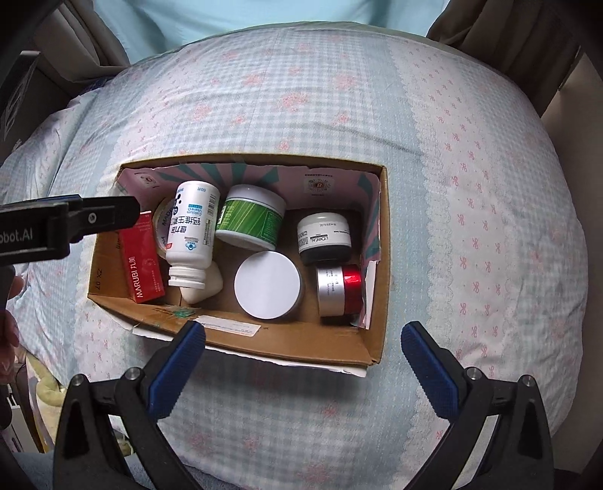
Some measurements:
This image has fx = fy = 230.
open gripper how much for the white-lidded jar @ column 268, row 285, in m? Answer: It measures about 0.069 meters.
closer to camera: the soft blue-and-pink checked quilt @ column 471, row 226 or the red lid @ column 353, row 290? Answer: The red lid is nearer the lens.
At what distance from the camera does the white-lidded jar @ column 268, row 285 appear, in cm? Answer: Roughly 22.5 centimeters from the viewpoint.
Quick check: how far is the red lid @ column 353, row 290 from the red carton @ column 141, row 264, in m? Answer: Looks like 0.235 meters.
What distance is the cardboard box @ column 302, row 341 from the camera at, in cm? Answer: 18.6 centimeters from the camera.
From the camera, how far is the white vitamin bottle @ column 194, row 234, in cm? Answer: Its depth is about 19.9 centimeters.
